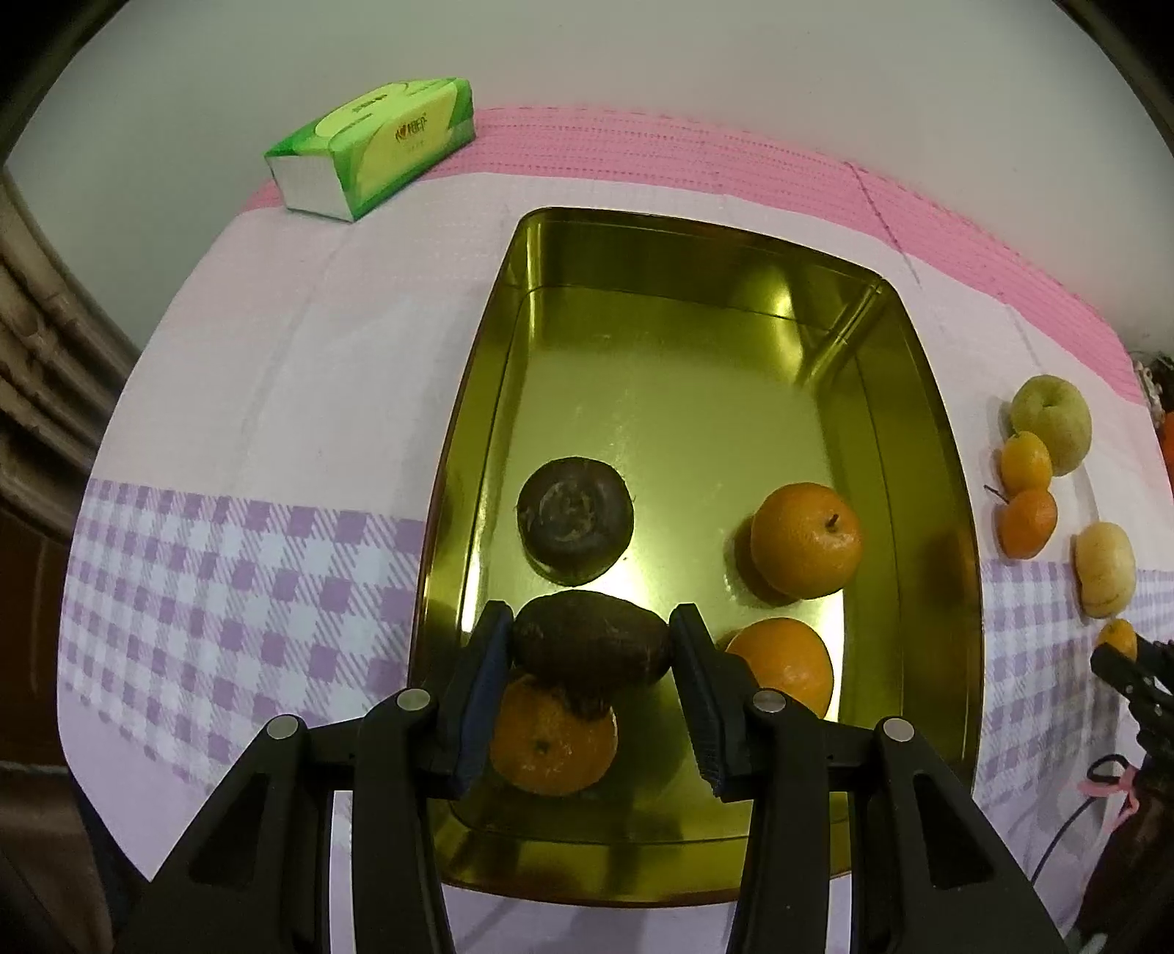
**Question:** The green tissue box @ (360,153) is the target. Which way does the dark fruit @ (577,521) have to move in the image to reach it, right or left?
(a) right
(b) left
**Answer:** b

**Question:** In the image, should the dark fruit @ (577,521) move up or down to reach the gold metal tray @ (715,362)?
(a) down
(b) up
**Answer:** b

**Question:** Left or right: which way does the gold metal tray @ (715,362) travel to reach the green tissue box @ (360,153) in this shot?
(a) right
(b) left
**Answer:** b

